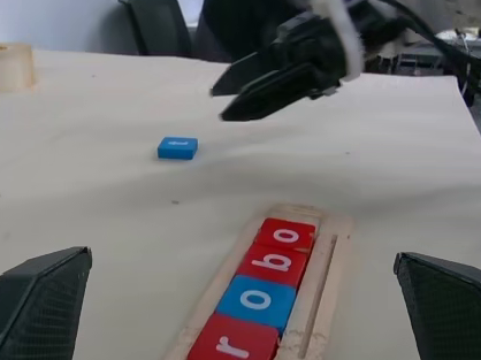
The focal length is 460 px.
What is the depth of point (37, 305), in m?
0.072
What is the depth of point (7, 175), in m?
0.347
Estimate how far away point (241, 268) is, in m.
0.222
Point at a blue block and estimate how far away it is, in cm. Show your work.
Location: (252, 299)
Endpoints: (227, 289), (289, 312)
Apparent size = √((289 − 227)² + (312 − 289)²) = 66 px
Physical size ≈ 2.9 cm
Depth = focal length × physical size ÷ apparent size = 460 × 2.9 ÷ 66 = 20.2 cm
